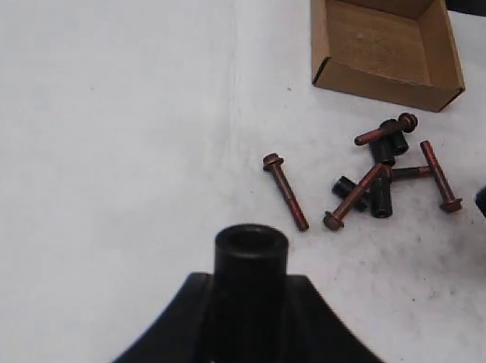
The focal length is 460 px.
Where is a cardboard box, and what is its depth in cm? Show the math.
Location: (383, 83)
Edge pixels: (312, 45), (455, 45)
Apparent size = 455 − 312 = 143 px
Real size ≈ 15.8 cm
Depth = focal length × real size / apparent size = 460 × 15.8 / 143 = 50.8 cm
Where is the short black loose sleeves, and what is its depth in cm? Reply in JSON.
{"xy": [382, 195], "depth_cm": 41.3}
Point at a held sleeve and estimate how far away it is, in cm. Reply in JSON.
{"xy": [252, 259], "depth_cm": 10.3}
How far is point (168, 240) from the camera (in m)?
0.361
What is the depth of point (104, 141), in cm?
39.0
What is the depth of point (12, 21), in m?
0.428
